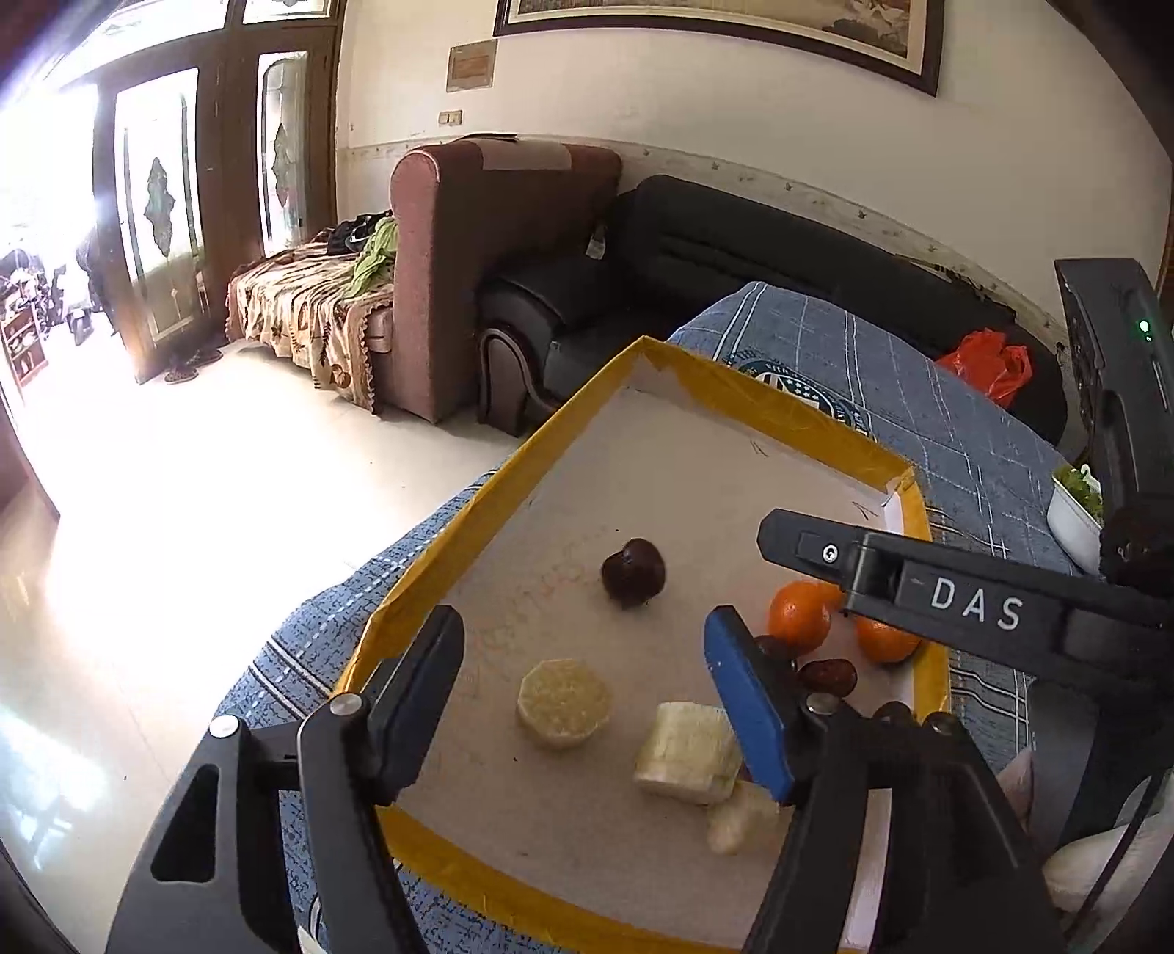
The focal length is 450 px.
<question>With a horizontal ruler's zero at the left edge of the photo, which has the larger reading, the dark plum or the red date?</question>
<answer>the red date</answer>
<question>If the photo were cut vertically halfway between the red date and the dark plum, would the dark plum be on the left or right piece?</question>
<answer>left</answer>
